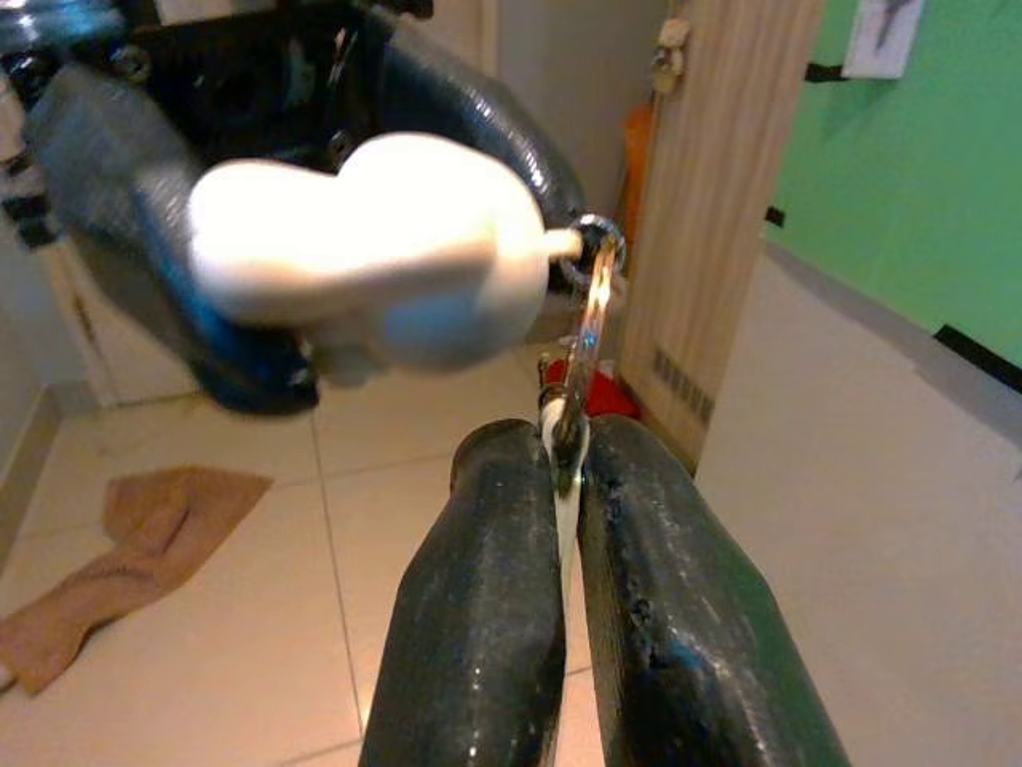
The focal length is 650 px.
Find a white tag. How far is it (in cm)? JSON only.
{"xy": [885, 27], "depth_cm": 53.8}
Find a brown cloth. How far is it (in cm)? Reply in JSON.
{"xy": [162, 555], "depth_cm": 111.2}
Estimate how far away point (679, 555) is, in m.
0.063
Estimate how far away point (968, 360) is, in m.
0.523
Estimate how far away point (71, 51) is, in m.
0.100
